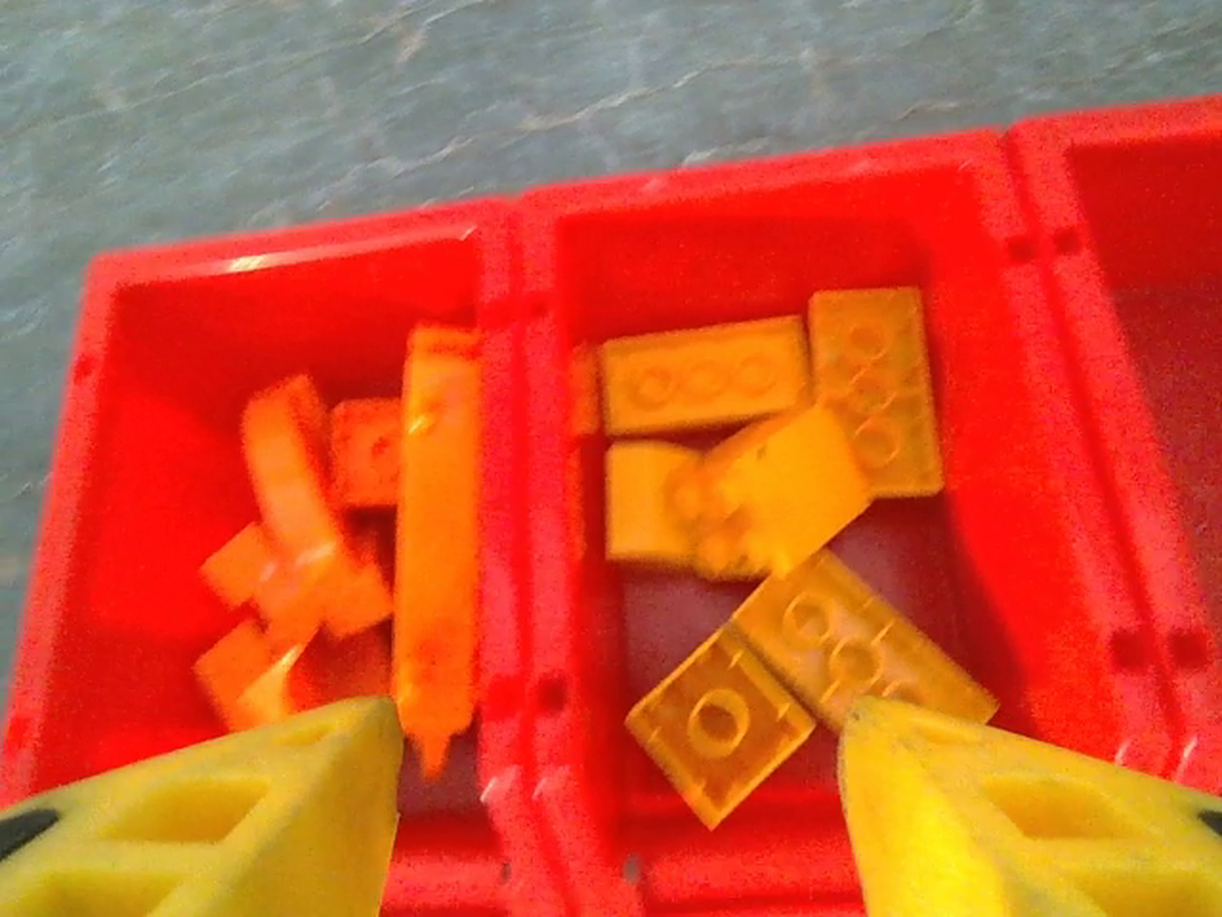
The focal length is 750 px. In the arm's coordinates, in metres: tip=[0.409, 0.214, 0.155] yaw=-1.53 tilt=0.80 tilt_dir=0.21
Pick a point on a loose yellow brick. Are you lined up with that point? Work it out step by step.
Loose yellow brick: pixel (720, 726)
Going straight down, the gripper lands at: (684, 721)
Error right in the image ~ 0.008 m
Error up in the image ~ -0.001 m
Image right, in the arm's axes = (cos(yaw), sin(yaw)) = (cos(-1.53), sin(-1.53)) = (0.041, -0.999)
Image up, in the arm's axes = (-sin(yaw), cos(yaw)) = (0.999, 0.041)
Move = error right * image right + error up * image up = 0.008 * (0.041, -0.999) + (-0.001) * (0.999, 0.041) = (-0.001, -0.008) m
Goal = tip + move = (0.409, 0.214) + (-0.001, -0.008) = (0.408, 0.206) m
Distance to move = sqrt((-0.001)**2 + (-0.008)**2) = 0.008 m
Lined up (within 0.02 m)? 0.008 < 0.02, so yes
